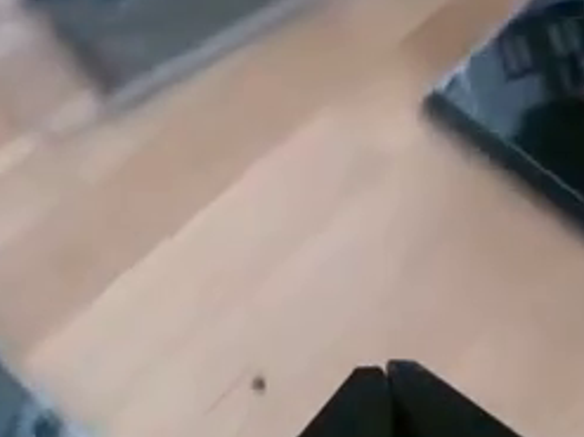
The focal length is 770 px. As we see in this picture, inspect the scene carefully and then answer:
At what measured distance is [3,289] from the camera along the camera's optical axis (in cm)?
35.6

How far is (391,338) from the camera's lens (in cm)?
36.3

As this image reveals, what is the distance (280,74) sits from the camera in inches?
16.86

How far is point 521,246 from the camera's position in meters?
0.39

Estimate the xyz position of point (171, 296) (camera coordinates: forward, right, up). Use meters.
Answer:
(0.363, -0.057, -0.038)

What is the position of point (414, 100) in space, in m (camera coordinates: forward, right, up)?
(0.428, 0.068, 0.064)

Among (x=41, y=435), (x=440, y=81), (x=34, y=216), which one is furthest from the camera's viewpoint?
(x=440, y=81)

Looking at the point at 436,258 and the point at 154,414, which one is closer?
the point at 154,414

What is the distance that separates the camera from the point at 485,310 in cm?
37.4

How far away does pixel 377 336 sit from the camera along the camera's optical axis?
36.3 centimetres

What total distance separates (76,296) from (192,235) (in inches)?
2.47

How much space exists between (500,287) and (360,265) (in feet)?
0.23

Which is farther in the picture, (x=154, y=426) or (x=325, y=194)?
(x=325, y=194)

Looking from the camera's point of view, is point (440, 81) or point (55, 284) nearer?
point (55, 284)

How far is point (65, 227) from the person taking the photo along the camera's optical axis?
0.37m

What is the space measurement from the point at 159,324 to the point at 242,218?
0.07 metres

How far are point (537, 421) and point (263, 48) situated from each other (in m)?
0.24

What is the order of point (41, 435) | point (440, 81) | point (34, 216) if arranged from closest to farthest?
point (41, 435), point (34, 216), point (440, 81)

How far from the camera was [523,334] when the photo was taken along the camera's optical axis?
370mm

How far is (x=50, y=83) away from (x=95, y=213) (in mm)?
83

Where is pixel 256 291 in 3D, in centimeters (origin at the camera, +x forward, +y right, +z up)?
(36.8, -1.7, -3.6)

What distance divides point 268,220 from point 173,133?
2.76 inches

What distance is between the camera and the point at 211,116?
0.41 m
